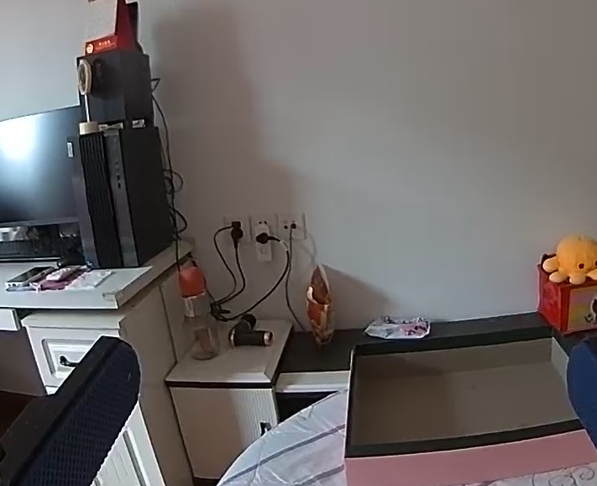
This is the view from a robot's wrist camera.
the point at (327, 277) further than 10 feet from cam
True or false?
false

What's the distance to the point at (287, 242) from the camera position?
5.3 feet

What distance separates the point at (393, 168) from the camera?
5.0 feet

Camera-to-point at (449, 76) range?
4.8 feet

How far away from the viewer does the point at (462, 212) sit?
5.0 feet

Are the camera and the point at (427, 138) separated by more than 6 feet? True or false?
false

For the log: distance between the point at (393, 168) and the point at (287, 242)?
1.3 feet

